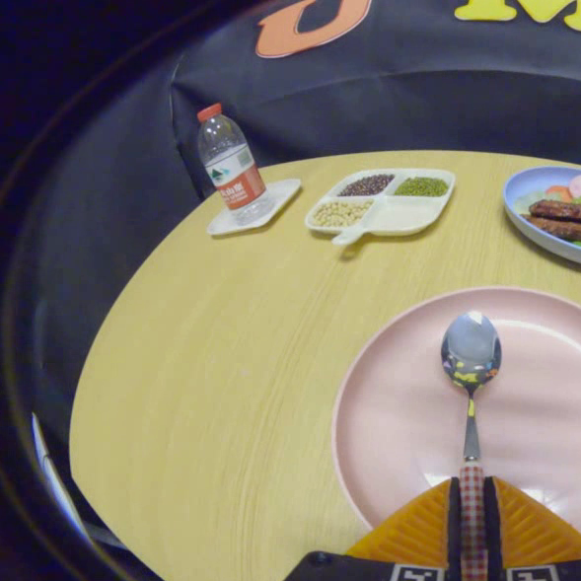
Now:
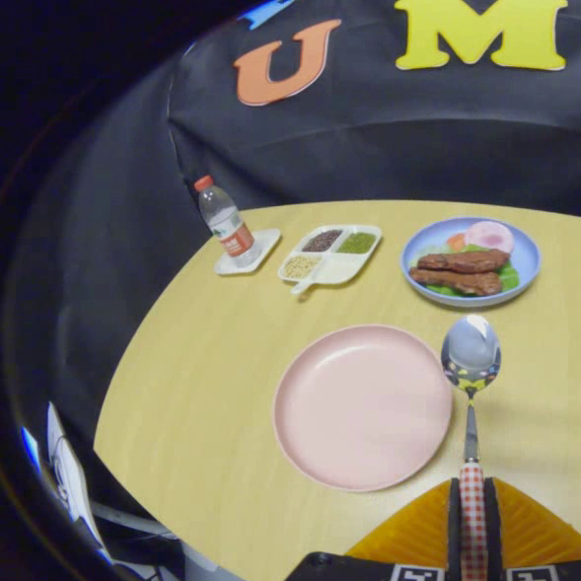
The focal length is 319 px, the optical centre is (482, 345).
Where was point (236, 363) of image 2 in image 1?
[238, 359]
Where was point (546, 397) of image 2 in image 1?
out of view
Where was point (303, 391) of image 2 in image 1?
[381, 407]
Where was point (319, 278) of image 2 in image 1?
[374, 226]
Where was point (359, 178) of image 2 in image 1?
[400, 129]
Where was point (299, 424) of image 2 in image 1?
[384, 473]
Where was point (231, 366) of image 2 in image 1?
[229, 364]
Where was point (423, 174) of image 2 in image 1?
[483, 126]
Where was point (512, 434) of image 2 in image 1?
out of view
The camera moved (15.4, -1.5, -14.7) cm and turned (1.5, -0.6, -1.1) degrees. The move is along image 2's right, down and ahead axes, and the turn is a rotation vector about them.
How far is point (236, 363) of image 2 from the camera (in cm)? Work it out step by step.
Match in image 1: (238, 359)
Lens distortion: too large to triangulate
Depth: about 36.5 cm
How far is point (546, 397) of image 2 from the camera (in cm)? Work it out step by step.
Match in image 1: out of view, so can't triangulate
Depth: about 36.7 cm
